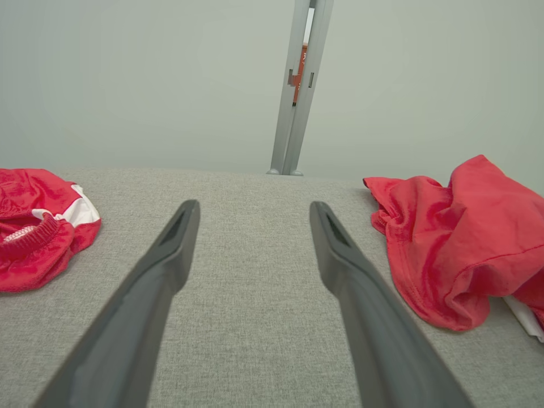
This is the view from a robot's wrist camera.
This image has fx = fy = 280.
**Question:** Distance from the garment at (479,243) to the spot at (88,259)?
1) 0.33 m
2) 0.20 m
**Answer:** 1

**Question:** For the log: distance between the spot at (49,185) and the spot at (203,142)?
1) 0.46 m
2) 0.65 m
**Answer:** 1

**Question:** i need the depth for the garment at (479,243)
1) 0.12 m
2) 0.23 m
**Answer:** 2

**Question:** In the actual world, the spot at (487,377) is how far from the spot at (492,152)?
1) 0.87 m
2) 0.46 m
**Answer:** 1

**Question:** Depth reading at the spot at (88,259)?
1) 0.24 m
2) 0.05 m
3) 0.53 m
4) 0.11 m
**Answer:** 1

